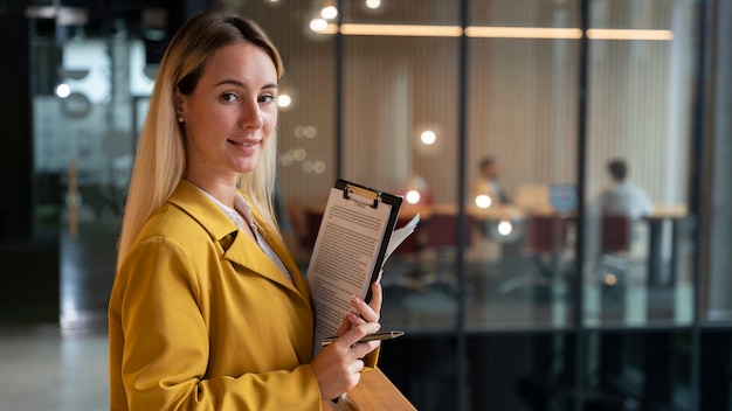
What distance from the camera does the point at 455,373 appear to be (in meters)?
7.21

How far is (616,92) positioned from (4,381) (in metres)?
5.01

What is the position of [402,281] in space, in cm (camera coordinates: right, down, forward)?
(29, 60, 712)

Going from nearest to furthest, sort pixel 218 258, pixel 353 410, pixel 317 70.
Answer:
pixel 218 258, pixel 353 410, pixel 317 70

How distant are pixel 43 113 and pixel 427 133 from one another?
3.30 metres

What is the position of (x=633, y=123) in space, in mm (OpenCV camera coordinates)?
(2132, -658, 7234)

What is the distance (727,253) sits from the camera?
7.46 meters

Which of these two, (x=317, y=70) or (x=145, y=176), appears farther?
(x=317, y=70)

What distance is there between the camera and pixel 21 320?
773cm

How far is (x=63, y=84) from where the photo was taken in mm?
7695

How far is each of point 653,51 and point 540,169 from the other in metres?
1.30

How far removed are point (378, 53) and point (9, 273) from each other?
373cm

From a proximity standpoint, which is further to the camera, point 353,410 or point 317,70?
point 317,70

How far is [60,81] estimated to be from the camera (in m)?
7.70

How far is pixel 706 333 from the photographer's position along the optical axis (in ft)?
24.5

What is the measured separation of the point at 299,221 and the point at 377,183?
0.68m

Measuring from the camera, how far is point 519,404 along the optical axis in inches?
289

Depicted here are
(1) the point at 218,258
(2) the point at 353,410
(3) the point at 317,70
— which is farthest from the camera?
(3) the point at 317,70

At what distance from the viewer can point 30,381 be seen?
608 cm

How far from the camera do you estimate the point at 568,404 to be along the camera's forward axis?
743 centimetres

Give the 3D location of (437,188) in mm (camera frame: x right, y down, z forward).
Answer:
(566, -133, 7129)

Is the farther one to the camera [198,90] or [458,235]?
[458,235]

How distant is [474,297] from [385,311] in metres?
0.73
